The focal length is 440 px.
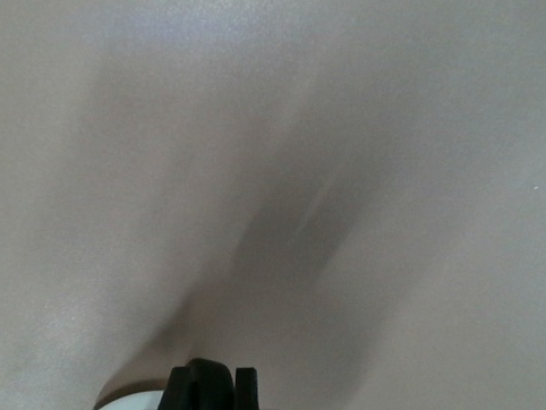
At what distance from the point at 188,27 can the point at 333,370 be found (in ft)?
0.527

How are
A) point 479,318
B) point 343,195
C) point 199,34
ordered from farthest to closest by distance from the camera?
point 479,318 → point 343,195 → point 199,34

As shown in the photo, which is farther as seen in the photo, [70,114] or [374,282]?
[374,282]

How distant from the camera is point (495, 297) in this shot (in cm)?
19.9

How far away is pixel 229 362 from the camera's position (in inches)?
7.91

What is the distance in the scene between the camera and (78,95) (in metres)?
0.162

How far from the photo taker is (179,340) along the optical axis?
196 millimetres

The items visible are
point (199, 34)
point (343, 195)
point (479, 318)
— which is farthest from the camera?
point (479, 318)

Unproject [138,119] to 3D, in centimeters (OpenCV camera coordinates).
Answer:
(-5.1, -3.3, 16.6)

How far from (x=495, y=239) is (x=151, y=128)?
0.488 ft

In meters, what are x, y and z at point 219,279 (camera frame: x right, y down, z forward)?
(-0.024, 0.032, 0.188)

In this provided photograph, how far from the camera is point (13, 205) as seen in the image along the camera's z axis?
0.172 metres

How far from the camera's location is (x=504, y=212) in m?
0.187

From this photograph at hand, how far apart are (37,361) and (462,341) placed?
199mm

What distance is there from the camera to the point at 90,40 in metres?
0.157

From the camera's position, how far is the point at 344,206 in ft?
0.595

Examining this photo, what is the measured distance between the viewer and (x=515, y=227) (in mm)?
189

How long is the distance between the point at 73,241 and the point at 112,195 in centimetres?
2.8

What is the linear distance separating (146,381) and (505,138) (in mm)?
188

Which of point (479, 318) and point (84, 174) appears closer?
point (84, 174)

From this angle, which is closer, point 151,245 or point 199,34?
point 199,34

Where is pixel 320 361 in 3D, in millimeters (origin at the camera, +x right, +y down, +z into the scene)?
(22, 74, 203)
